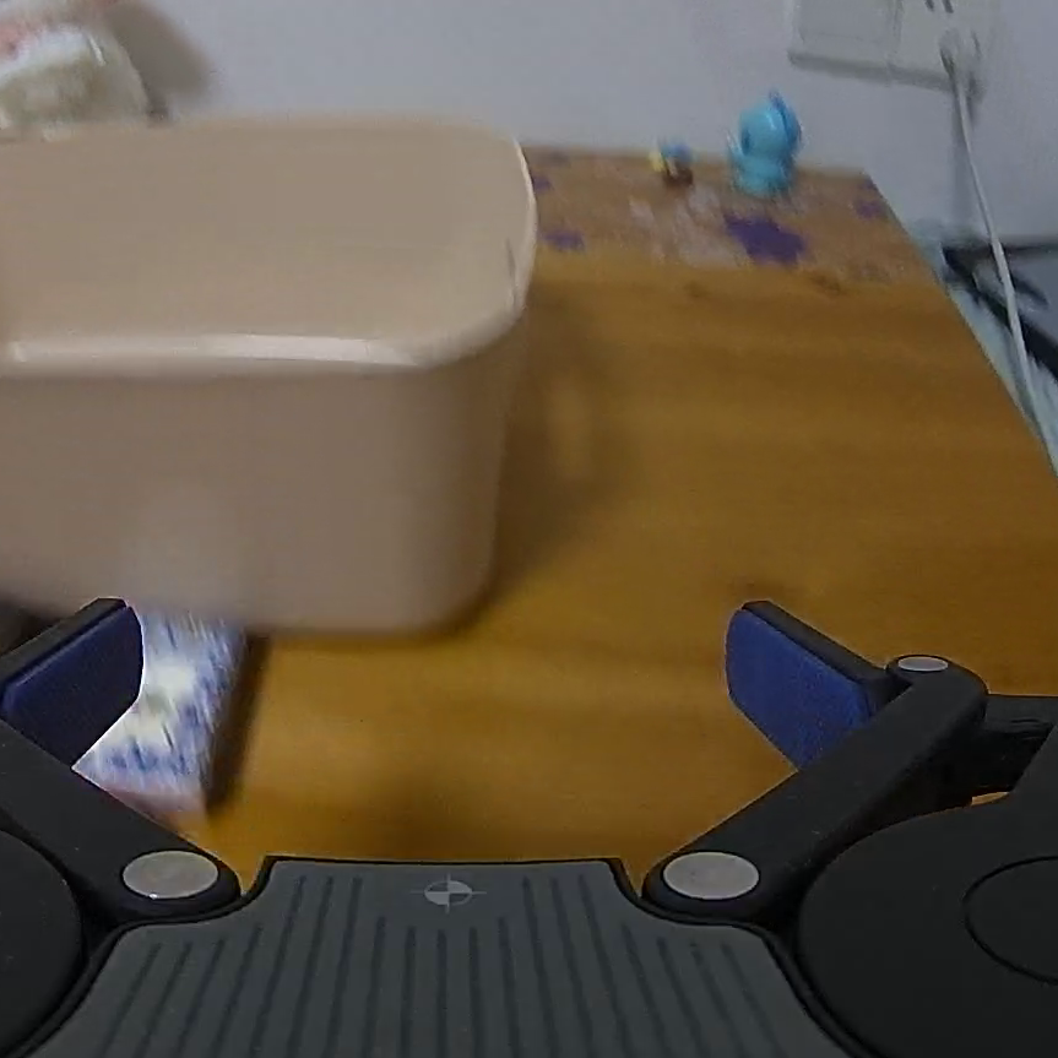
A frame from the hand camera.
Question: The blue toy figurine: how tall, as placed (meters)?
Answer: 0.061m.

